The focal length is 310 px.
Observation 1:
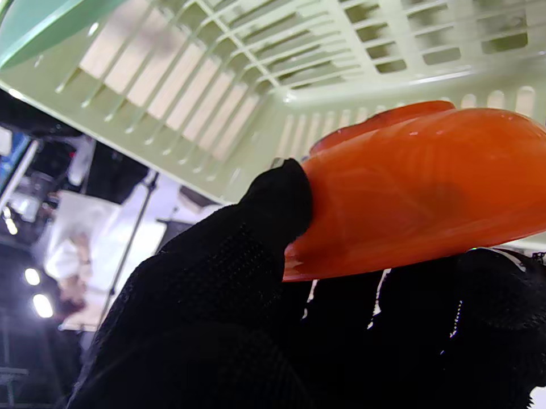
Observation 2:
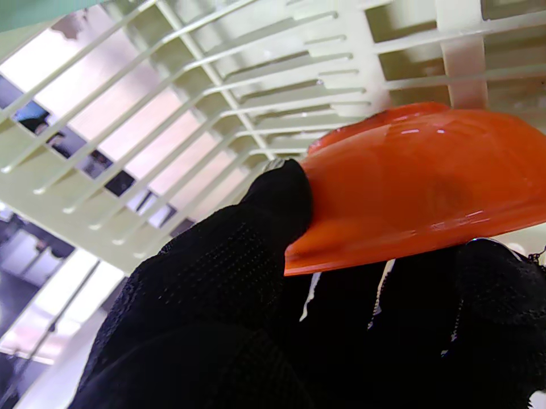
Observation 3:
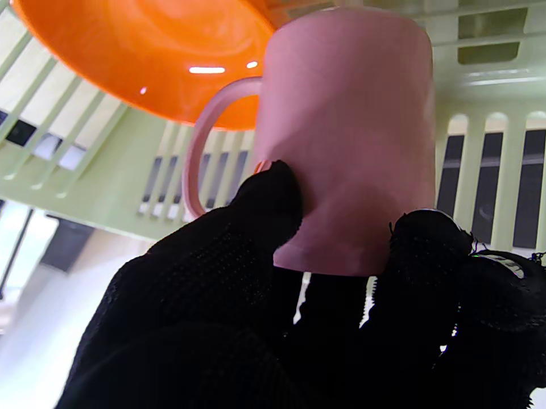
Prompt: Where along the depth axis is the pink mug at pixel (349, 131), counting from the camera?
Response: 4 inches

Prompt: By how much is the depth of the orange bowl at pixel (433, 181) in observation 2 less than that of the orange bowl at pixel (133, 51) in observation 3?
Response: 5 inches

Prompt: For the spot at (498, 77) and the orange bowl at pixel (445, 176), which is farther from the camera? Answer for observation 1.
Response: the spot at (498, 77)

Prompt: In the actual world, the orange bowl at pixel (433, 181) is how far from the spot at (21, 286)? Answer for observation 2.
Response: 149 inches

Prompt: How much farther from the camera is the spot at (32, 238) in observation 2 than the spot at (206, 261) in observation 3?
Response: 116 inches

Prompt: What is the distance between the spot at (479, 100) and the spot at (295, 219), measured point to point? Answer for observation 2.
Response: 4 inches

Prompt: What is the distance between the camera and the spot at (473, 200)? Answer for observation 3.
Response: 7 inches

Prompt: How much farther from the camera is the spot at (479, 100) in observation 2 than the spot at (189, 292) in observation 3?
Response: 3 inches

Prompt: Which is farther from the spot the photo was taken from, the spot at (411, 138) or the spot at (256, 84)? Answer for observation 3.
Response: the spot at (256, 84)

